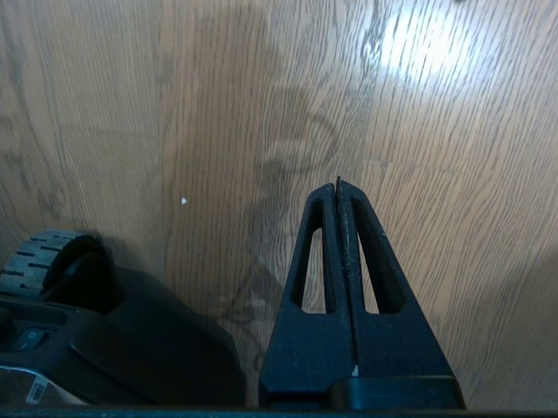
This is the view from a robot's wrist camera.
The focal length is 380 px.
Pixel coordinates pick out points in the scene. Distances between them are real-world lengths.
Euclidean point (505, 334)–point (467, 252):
6.2 inches.
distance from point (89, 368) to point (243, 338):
11.0 inches.
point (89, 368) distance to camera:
13.0 inches.
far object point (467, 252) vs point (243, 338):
Point (243, 338).
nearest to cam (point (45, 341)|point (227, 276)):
Point (45, 341).
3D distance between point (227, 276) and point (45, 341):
9.6 inches.
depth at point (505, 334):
20.7 inches.
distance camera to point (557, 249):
18.3 inches.
